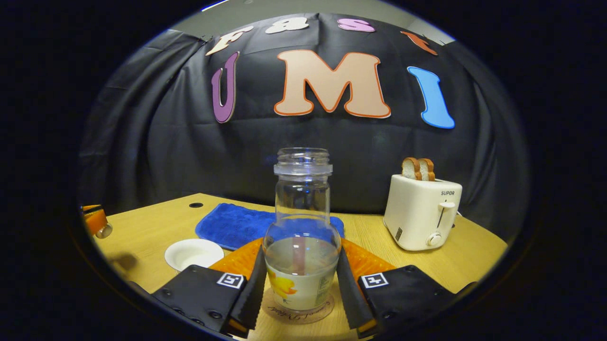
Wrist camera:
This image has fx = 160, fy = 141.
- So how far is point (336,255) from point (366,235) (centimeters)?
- 29.9cm
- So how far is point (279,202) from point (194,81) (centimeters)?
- 89.8cm
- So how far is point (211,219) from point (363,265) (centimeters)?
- 34.8cm
